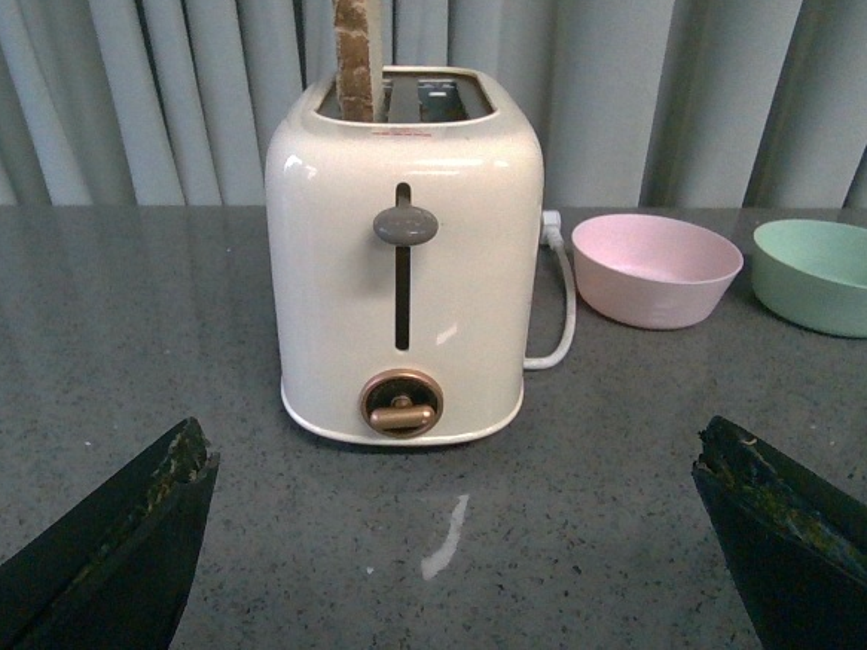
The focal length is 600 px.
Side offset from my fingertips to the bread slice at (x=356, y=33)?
2.7 cm left
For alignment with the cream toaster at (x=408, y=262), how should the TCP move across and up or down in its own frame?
0.3 cm left, 4.2 cm down
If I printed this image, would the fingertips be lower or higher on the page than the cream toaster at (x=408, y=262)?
Lower
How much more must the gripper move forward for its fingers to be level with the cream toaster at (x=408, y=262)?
Approx. 14.1 cm
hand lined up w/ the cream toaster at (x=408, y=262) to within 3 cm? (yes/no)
No
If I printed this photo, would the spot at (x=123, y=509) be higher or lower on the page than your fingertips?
Lower
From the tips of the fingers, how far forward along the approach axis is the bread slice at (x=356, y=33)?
Approx. 23.5 cm
